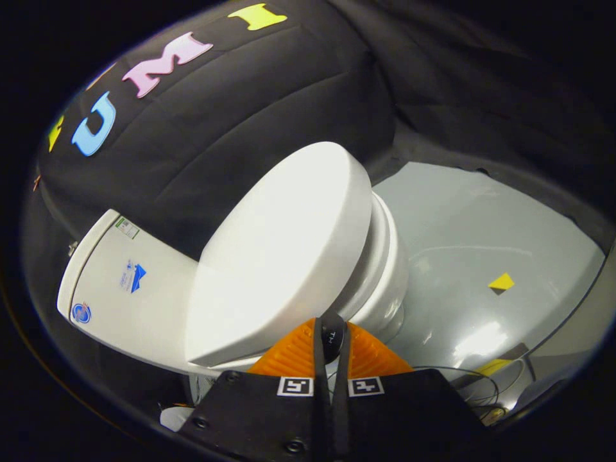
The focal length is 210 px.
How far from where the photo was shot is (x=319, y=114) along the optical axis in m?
0.652

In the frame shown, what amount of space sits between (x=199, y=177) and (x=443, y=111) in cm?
92.8

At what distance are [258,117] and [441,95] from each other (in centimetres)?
65.4

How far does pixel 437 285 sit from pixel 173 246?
0.968m

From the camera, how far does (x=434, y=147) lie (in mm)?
711

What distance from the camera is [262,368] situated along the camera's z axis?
81 mm

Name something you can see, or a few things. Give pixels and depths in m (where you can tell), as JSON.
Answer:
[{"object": "pale grey floor", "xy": [480, 225], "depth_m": 0.417}, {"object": "white cistern", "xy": [121, 289]}, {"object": "small yellow marker", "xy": [501, 282], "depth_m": 0.297}, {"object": "toilet lid", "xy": [278, 256]}]

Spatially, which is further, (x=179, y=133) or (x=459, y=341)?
(x=179, y=133)

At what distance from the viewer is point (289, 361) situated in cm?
8.8

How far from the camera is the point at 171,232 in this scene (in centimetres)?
74.8

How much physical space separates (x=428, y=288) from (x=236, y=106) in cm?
82.5

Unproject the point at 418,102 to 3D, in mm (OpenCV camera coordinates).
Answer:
(411, -599, 599)

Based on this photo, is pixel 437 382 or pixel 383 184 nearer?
pixel 437 382

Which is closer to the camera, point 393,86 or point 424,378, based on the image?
point 424,378

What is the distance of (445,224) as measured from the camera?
19.39 inches

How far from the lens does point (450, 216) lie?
1.635 ft

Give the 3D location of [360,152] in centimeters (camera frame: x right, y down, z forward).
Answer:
(20.9, -38.0, 80.5)

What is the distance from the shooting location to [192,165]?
24.74 inches
